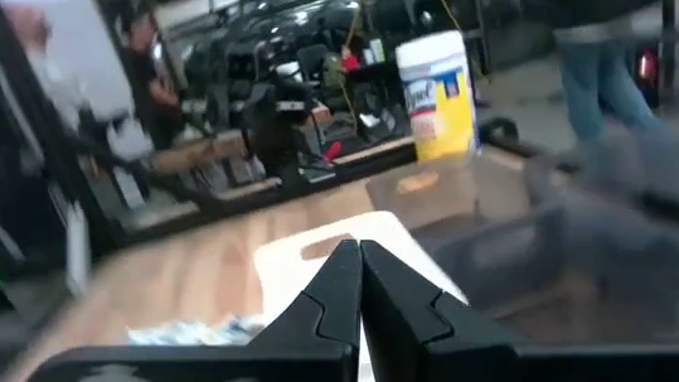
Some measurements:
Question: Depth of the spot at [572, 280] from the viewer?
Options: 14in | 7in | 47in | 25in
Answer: 14in

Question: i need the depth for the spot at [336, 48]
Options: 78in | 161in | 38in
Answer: 161in

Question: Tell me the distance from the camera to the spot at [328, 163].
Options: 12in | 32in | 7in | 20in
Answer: 32in

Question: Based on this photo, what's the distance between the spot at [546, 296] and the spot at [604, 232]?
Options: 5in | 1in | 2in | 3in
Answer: 3in

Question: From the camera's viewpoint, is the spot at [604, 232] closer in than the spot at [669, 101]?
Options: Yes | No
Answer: Yes

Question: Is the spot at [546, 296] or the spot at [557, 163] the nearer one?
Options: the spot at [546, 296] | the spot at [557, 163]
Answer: the spot at [546, 296]

